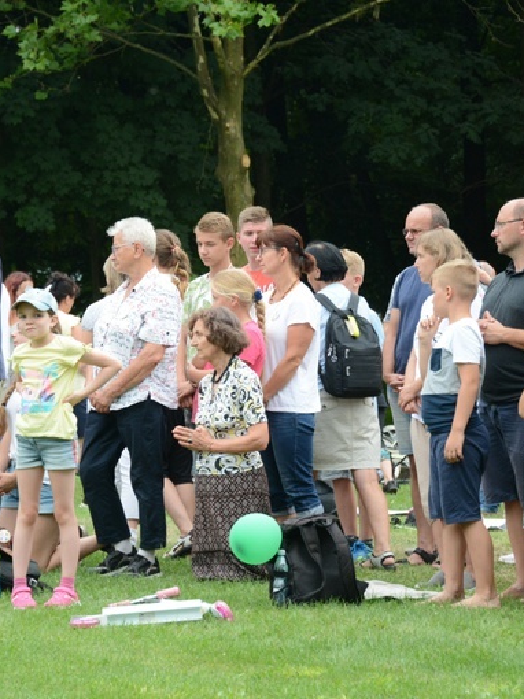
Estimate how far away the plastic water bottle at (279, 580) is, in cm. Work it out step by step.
Edges: (279, 548), (279, 606)
Physical size ≈ 29.4 cm
Size in the image = 606 - 548 = 58 px
Focal length ≈ 2640 px
Distance from the camera = focal length × physical size / size in the image = 2640 × 29.4 / 58 = 1338.2 cm
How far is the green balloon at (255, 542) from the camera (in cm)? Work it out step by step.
Edges: (228, 539), (282, 539)
Physical size ≈ 27.7 cm
Size in the image = 282 - 228 = 54 px
Distance from the camera = focal length × physical size / size in the image = 2640 × 27.7 / 54 = 1354.2 cm
